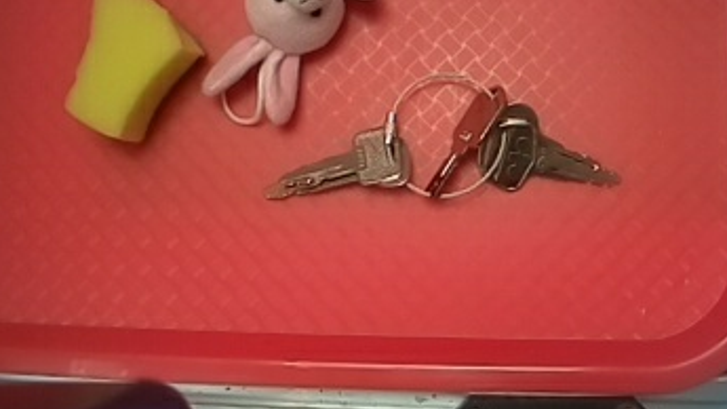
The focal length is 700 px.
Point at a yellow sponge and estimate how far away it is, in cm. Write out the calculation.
Pixel: (131, 57)
Edge pixels: (78, 120), (159, 7)
Size in pixels = √((159 − 78)² + (120 − 7)²) = 139 px
True size ≈ 6.3 cm
Distance = focal length × true size / size in pixels = 700 × 6.3 / 139 = 31.7 cm
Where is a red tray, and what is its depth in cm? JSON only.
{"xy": [652, 270], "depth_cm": 32.0}
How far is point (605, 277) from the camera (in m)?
0.320
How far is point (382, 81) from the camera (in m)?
0.327
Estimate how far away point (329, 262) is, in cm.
32.0
